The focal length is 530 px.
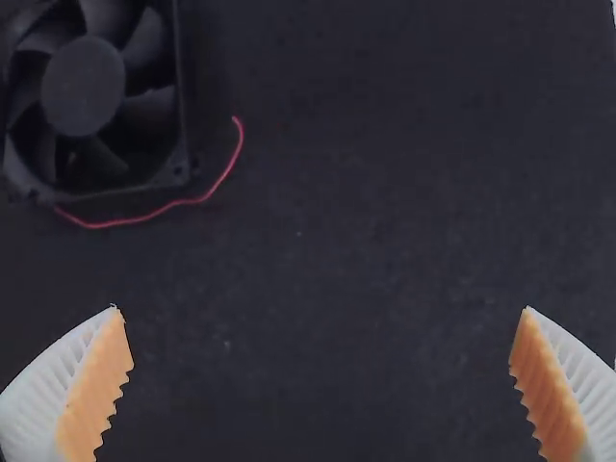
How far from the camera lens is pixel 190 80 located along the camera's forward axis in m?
0.220

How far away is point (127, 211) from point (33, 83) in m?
0.078

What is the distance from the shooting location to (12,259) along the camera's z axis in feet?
0.779

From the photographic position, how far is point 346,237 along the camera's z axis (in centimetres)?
23.5

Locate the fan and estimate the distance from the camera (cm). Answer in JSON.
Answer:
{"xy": [82, 97], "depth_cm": 19.2}

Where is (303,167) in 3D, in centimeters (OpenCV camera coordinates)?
(-0.5, -3.2, 22.8)

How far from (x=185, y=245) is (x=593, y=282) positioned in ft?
0.670

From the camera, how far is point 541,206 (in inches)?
9.12

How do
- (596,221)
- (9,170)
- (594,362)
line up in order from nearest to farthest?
(594,362), (9,170), (596,221)

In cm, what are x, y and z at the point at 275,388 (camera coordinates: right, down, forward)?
(-1.9, 7.1, 25.1)

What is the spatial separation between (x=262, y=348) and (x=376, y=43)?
5.90 inches

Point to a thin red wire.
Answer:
(171, 204)

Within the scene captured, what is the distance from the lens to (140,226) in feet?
0.768

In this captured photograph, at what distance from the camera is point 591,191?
0.230 m

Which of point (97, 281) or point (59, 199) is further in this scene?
point (97, 281)

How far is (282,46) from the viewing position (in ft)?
0.713

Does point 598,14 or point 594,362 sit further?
point 598,14

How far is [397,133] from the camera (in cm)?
22.5

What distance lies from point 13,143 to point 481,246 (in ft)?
0.729
